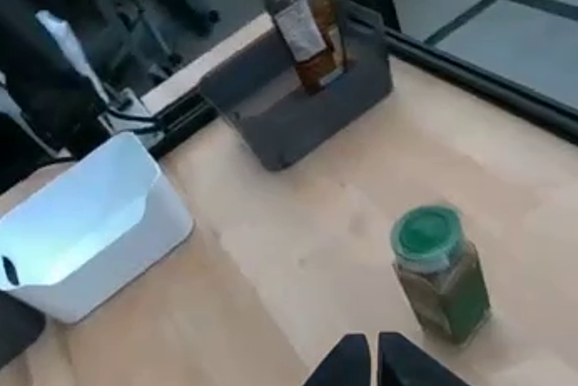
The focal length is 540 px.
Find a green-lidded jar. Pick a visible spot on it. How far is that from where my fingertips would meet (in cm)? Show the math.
Where the fingertips would meet: at (370, 353), depth: about 10.9 cm
Green-lidded jar: at (436, 266), depth: about 32.2 cm
Forward = object depth - fingertip depth = 32.2 - 10.9 = 21.3 cm
Right of the fingertips: about 6.0 cm
Down from the fingertips: about -1.5 cm
Distance = sqrt(forward^2 + right^2 + down^2) = sqrt(21.3^2 + 6.0^2 + (-1.5)^2) = 22.2 cm
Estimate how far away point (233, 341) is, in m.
0.477
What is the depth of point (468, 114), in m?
0.540
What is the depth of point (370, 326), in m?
0.434
